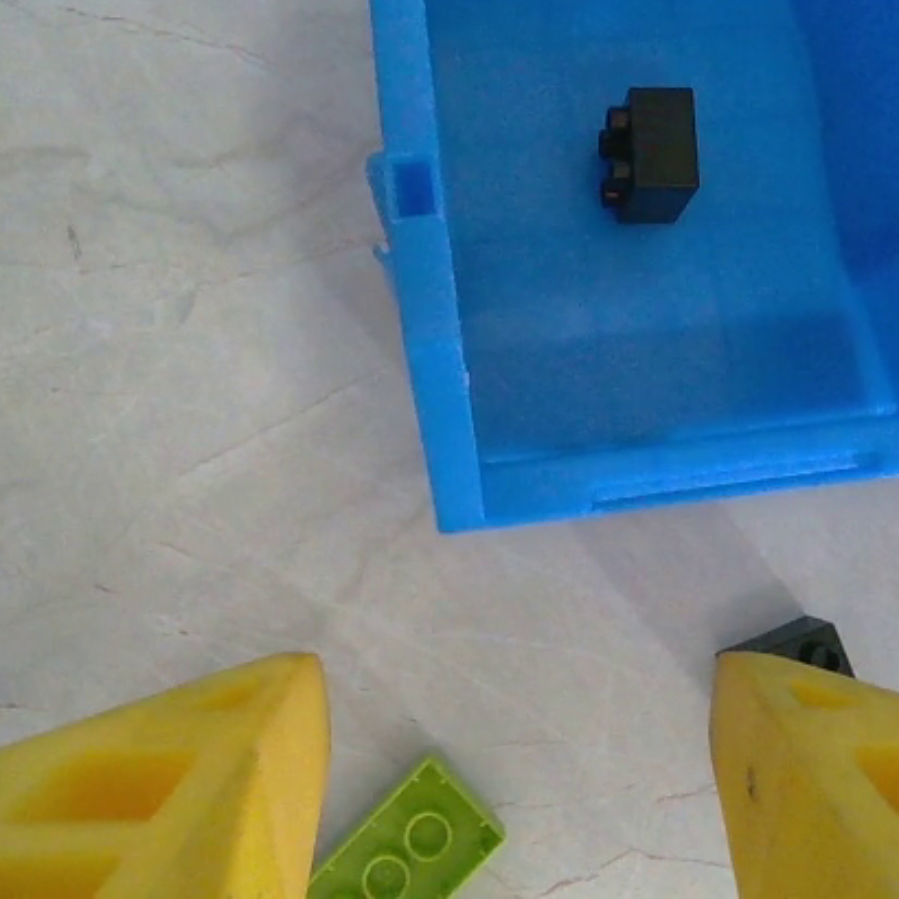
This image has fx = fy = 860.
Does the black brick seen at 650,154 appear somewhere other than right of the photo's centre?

no

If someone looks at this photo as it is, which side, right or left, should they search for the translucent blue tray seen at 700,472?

right

